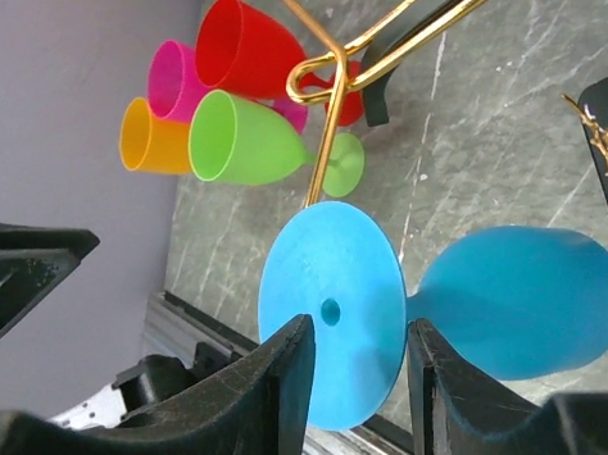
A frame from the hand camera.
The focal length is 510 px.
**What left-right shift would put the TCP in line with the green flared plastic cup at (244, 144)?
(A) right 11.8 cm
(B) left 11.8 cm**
B

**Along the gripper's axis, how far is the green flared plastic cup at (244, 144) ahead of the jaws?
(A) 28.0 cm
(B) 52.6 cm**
A

